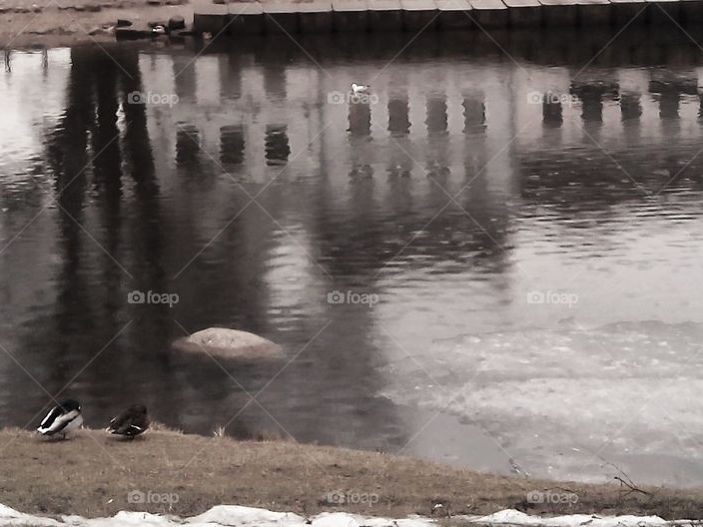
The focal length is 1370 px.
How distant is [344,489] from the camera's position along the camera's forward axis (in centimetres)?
1101

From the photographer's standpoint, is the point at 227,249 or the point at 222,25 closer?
the point at 227,249

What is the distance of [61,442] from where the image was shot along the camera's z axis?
43.1 feet

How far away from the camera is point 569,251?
2092 centimetres

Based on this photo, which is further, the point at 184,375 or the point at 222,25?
the point at 222,25

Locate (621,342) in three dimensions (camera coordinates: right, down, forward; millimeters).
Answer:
(3417, 1004, 17390)

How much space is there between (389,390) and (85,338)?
4.51 metres

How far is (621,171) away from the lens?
25.6 meters

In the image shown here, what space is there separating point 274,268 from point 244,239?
1695mm

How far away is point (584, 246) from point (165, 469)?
10966mm

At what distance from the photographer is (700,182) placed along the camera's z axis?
24.6 m

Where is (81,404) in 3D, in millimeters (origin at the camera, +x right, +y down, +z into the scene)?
(-3100, 1622, 15695)

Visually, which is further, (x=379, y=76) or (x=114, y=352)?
(x=379, y=76)

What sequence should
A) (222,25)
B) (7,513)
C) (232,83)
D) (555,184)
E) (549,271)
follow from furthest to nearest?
1. (222,25)
2. (232,83)
3. (555,184)
4. (549,271)
5. (7,513)

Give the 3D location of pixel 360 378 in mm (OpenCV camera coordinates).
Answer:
(114, 1384, 16456)

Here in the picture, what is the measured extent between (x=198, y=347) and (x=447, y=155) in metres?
10.8

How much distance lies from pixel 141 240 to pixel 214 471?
36.1 feet

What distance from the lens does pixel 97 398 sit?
15.9 meters

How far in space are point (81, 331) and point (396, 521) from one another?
31.5ft

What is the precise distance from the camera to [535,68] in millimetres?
34345

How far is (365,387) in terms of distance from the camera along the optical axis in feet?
53.0

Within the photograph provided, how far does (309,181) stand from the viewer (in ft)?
83.2

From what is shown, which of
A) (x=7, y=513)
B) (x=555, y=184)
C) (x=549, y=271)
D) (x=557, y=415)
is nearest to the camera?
(x=7, y=513)
